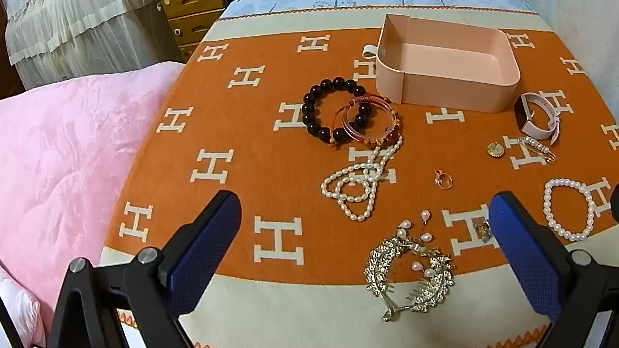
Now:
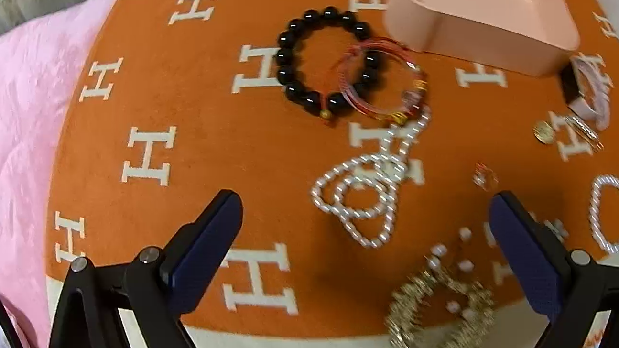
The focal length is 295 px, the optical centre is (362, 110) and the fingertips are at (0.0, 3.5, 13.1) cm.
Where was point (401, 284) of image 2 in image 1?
[377, 246]
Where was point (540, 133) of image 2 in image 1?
[493, 150]
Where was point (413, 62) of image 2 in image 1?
[391, 108]
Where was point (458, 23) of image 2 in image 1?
[418, 78]
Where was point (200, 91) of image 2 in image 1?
[252, 129]
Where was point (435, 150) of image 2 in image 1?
[405, 162]
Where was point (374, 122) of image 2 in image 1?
[364, 145]
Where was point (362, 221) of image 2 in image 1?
[352, 203]
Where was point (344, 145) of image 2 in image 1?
[344, 160]
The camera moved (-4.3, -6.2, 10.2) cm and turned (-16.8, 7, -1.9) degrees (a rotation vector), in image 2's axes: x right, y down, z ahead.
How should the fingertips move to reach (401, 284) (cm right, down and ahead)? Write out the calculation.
Match in image 1: (377, 246)
Lens distortion: too large to triangulate
Depth ≈ 15.8 cm
Right of the camera ≈ 2.4 cm
Down from the camera ≈ 10.7 cm
Offset = (right, down, depth) − fingertips = (2.4, 10.7, 15.8) − (0.0, 3.5, 13.1) = (2.4, 7.2, 2.7) cm
Between the fingers? no
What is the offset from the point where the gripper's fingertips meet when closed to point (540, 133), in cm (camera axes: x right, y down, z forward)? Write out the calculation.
Match in image 1: (493, 150)
Lens distortion: too large to triangulate
Depth ≈ 21.3 cm
Right of the camera ≈ 14.9 cm
Down from the camera ≈ 1.9 cm
Offset = (right, down, depth) − fingertips = (14.9, 1.9, 21.3) − (0.0, 3.5, 13.1) = (14.9, -1.6, 8.2) cm
Between the fingers? no
